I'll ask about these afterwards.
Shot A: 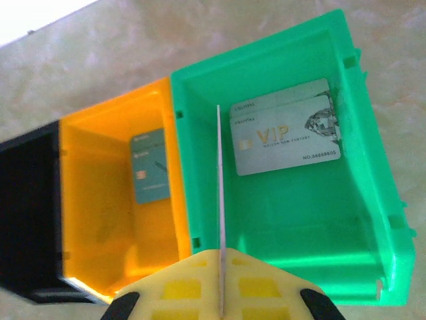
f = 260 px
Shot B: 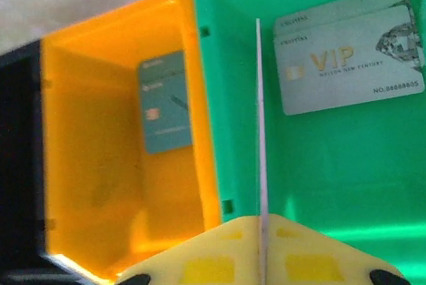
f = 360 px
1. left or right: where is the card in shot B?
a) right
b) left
a)
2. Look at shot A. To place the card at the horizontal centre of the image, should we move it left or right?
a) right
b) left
b)
